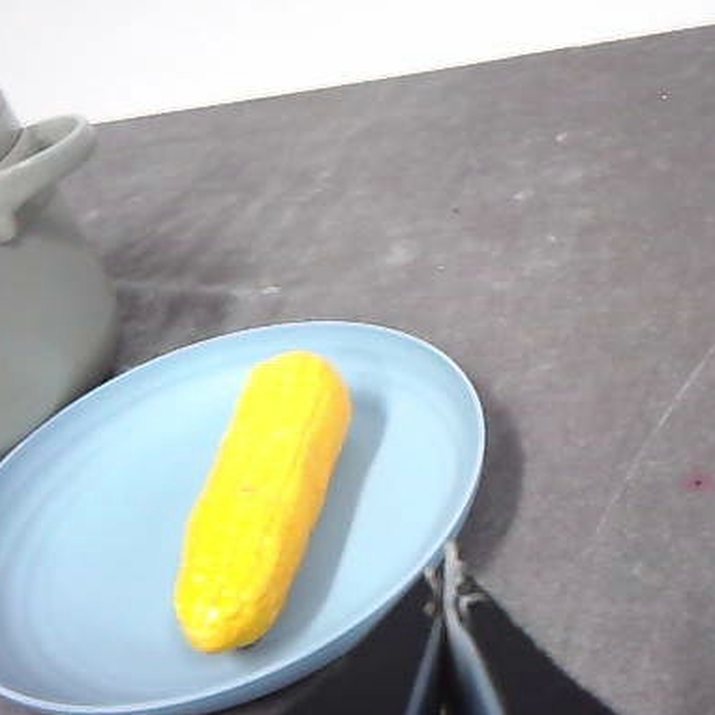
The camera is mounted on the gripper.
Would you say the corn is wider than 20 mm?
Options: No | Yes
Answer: Yes
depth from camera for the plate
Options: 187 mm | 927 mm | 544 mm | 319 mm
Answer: 319 mm
